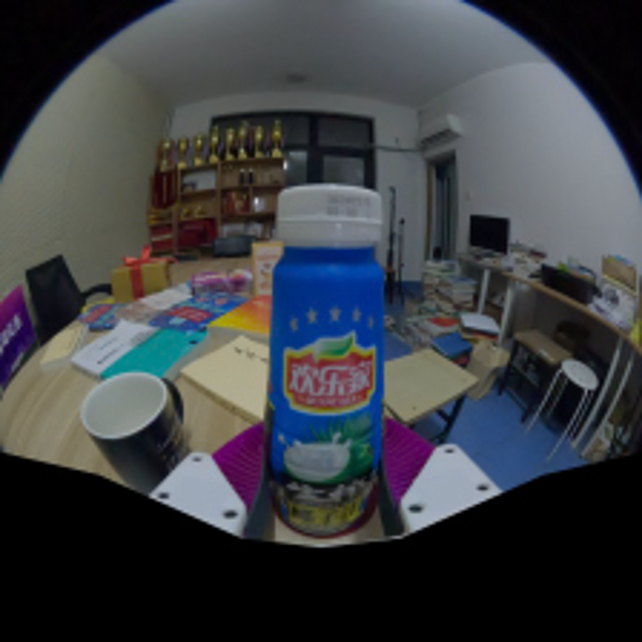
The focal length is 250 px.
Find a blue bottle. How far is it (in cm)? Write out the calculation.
Pixel: (325, 417)
Endpoints: (270, 361), (382, 361)
Apparent size = 382 - 270 = 112 px
True size: about 4.3 cm
Depth = focal length * true size / apparent size = 250 * 4.3 / 112 = 9.6 cm
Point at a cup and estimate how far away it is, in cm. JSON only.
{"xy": [136, 419], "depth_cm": 16.7}
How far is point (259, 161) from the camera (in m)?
2.631
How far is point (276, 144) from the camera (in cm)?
259.2
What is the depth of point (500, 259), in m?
1.877
